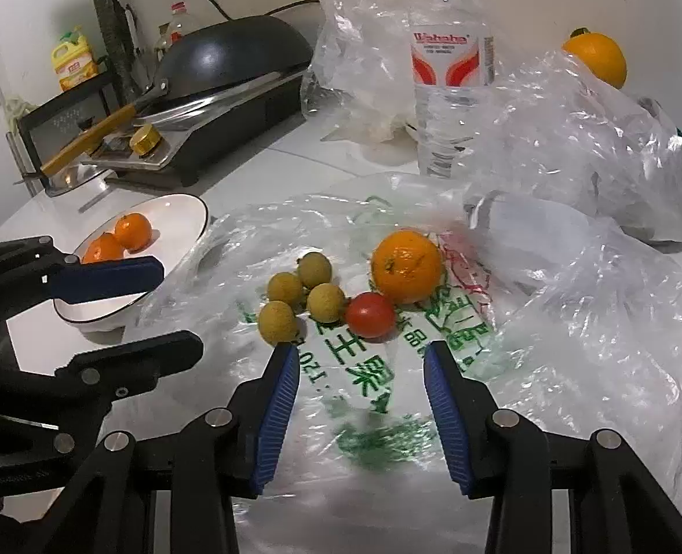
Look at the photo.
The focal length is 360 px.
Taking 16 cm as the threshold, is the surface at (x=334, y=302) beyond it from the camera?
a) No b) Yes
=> b) Yes
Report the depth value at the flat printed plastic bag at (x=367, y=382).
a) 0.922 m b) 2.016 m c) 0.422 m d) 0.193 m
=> d) 0.193 m
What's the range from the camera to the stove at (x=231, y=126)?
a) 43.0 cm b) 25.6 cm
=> a) 43.0 cm
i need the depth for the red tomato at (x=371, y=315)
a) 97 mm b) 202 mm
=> b) 202 mm
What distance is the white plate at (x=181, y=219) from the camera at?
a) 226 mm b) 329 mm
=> b) 329 mm
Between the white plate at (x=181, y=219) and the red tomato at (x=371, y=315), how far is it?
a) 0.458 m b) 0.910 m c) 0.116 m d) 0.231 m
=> d) 0.231 m
